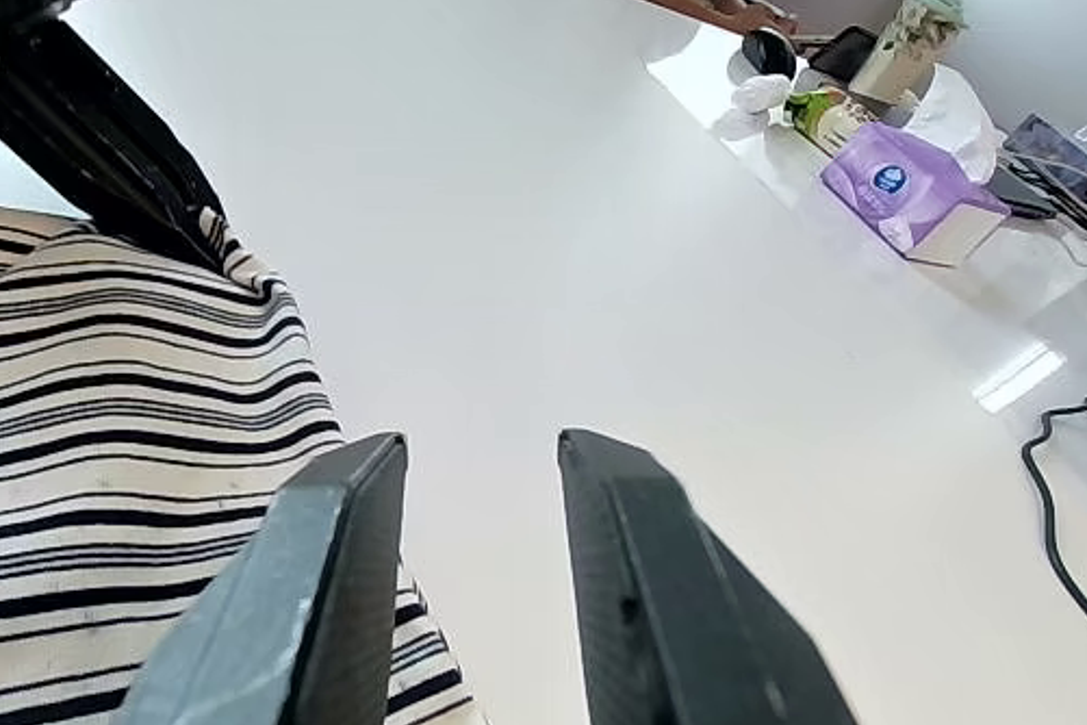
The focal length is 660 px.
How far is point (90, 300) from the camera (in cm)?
21.3
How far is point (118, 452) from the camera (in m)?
0.188
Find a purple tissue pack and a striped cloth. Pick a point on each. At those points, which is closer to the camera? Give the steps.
Purple tissue pack: pixel (897, 179), depth ≈ 57.3 cm
Striped cloth: pixel (57, 417), depth ≈ 18.7 cm
Compare the depths: 18.7 < 57.3
Closer to the camera: striped cloth
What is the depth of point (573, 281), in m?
0.351
